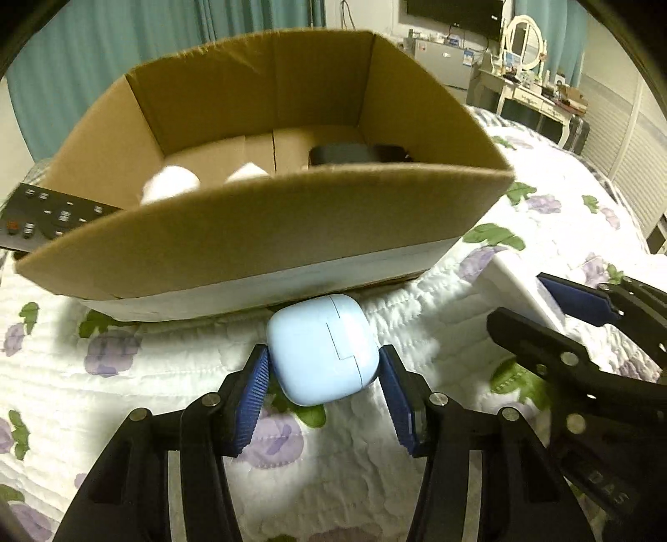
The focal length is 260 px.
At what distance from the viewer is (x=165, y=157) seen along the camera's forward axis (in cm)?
20.2

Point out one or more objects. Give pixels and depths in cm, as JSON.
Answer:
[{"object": "cardboard box", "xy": [250, 234], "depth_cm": 7.4}, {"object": "quilt", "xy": [417, 317], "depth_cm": 14.4}, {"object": "blue earbud case", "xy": [323, 348], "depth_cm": 10.9}]

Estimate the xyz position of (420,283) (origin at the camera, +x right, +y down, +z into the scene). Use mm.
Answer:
(61, -2, 156)

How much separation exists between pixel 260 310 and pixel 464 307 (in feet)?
0.409

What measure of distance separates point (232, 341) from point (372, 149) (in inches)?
5.72

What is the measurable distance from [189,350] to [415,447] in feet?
0.442

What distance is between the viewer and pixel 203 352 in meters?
0.140

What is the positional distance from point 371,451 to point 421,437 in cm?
6.0

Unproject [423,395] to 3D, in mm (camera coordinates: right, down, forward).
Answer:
(35, 39, 81)

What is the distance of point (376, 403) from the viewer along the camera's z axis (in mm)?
124

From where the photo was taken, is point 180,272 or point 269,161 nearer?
point 180,272

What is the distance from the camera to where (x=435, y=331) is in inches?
5.39

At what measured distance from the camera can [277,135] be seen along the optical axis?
212 mm

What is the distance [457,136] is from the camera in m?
0.095

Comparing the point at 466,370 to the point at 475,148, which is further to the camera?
the point at 466,370

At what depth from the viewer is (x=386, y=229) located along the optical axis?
0.291 feet

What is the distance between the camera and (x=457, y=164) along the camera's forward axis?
0.336 ft
